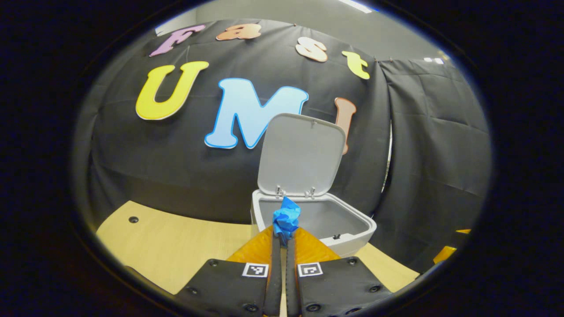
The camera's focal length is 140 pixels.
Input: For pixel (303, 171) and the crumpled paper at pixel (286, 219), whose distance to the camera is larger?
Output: Pixel (303, 171) lies farther out.
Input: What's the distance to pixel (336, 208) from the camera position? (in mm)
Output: Its depth is about 307 millimetres.
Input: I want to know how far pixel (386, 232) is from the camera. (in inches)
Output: It's roughly 21.8 inches from the lens.
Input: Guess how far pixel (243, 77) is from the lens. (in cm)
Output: 47.8 centimetres.
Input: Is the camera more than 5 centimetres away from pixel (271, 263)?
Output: Yes
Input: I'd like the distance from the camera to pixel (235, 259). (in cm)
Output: Around 7.1 centimetres.
